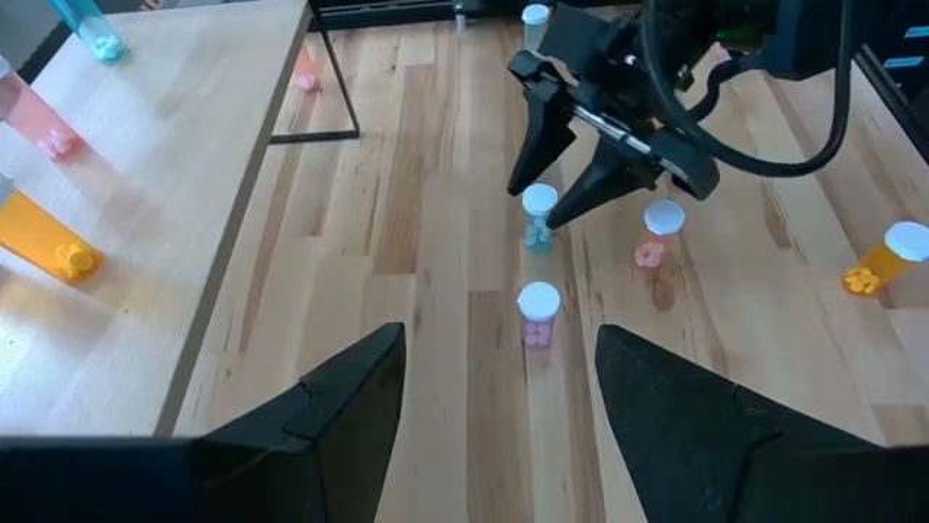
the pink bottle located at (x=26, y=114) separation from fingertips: 33.4 cm.
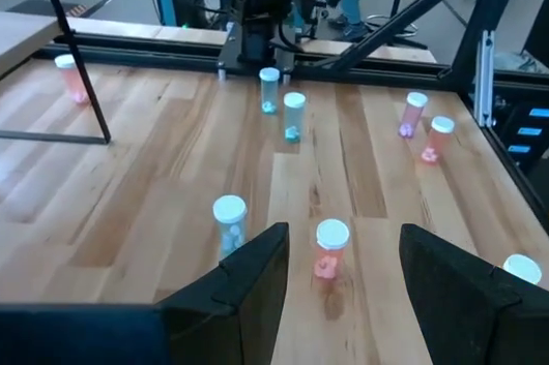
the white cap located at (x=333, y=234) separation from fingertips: 16.4 cm.
